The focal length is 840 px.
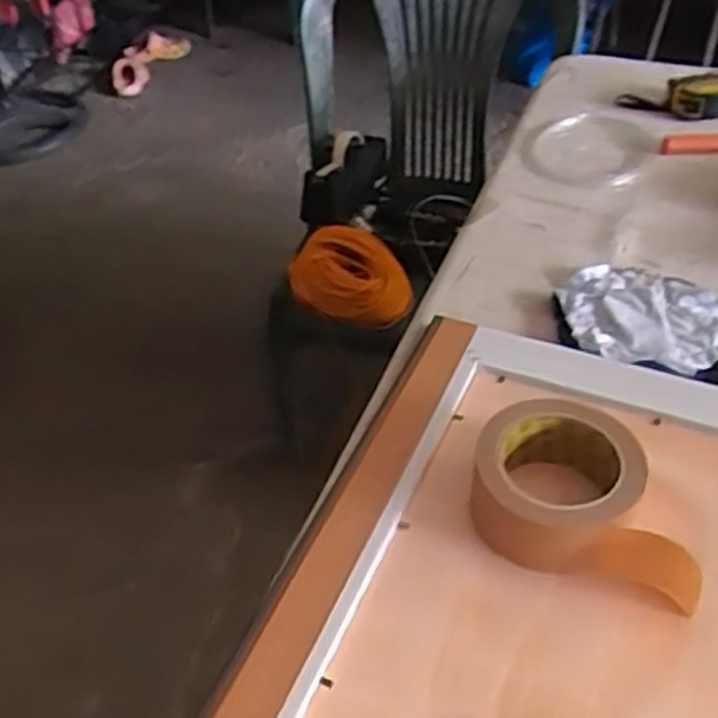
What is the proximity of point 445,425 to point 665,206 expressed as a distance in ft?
1.269

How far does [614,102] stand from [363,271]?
1.529ft

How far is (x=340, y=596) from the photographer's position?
1.743 feet

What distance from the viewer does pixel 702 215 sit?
33.43 inches

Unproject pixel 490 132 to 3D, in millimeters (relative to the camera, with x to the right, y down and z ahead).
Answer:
(408, -701, 2607)

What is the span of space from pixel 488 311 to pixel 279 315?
0.812 metres

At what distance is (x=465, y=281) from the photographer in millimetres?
791

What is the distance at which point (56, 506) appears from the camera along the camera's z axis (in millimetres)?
1619

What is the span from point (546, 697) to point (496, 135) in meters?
2.358

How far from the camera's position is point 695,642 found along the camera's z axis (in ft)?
1.639

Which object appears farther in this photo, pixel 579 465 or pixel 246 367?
pixel 246 367

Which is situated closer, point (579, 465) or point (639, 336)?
point (579, 465)

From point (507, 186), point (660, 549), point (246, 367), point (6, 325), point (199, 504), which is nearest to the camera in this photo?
point (660, 549)

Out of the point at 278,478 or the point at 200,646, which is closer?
the point at 200,646

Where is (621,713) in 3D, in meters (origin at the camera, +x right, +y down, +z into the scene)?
(0.146, 0.197, 0.464)

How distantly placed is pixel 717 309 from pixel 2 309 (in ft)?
5.898

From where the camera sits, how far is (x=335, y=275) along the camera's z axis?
1.329m

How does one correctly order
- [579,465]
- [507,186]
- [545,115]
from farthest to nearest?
[545,115], [507,186], [579,465]

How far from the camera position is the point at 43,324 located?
83.59 inches

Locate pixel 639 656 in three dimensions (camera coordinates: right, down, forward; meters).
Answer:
(0.166, 0.176, 0.495)

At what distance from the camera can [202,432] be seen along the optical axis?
1798 millimetres

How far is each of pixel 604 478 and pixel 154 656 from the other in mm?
989

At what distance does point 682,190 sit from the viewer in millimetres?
897
